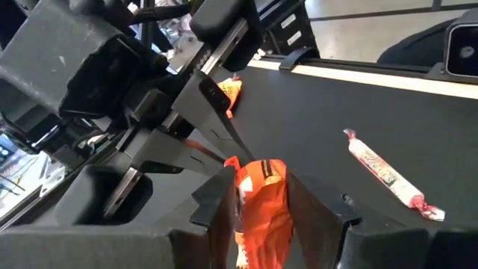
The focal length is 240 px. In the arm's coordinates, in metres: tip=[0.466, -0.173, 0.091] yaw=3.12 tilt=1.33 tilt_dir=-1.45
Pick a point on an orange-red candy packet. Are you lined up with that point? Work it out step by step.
Orange-red candy packet: pixel (263, 221)
Going straight down, the gripper lands at: (263, 179)
Error right in the image ≈ -0.005 m
Error up in the image ≈ -0.016 m
Image right, in the arm's axes = (cos(yaw), sin(yaw)) = (cos(3.12), sin(3.12)) = (-1.000, 0.022)
Image up, in the arm's axes = (-sin(yaw), cos(yaw)) = (-0.022, -1.000)
Move = error right × image right + error up × image up = -0.005 × (-1.000, 0.022) + (-0.016) × (-0.022, -1.000) = (0.005, 0.016) m
Goal = tip + move = (0.466, -0.173) + (0.005, 0.016) = (0.471, -0.157) m
Distance to move = √(0.005² + 0.016²) = 0.017 m
Lined up (within 0.02 m)? 0.017 < 0.02, so yes
